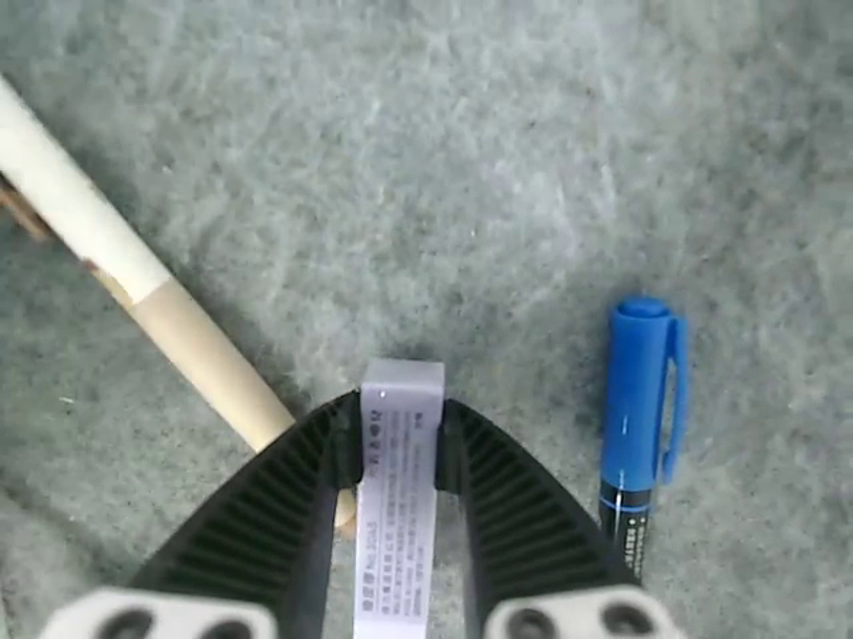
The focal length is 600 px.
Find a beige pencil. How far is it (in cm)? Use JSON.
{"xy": [36, 165], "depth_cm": 10.8}
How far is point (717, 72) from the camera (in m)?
0.12
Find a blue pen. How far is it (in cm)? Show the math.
Location: (647, 336)
Edges: (604, 434), (680, 439)
Size in the image = sqrt((680 - 604)^2 + (439 - 434)^2) = 76 px
Physical size ≈ 1.6 cm
Depth = focal length * physical size / size in the image = 600 * 1.6 / 76 = 12.6 cm
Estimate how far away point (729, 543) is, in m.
0.15
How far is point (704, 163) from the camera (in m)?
0.12
